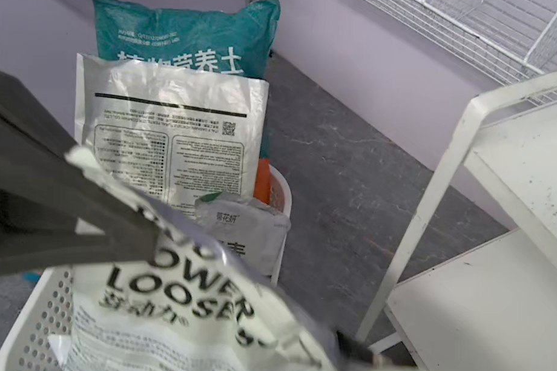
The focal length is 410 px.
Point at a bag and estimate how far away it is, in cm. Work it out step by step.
Position in the image: (168, 123)
Edges: (74, 125), (259, 152)
Apparent size = √((259 − 74)² + (152 − 125)²) = 187 px
True size ≈ 18.7 cm
Distance = focal length × true size / apparent size = 410 × 18.7 / 187 = 41.0 cm
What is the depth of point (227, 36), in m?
0.461
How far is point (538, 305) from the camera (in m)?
0.367
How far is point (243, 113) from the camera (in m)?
0.432
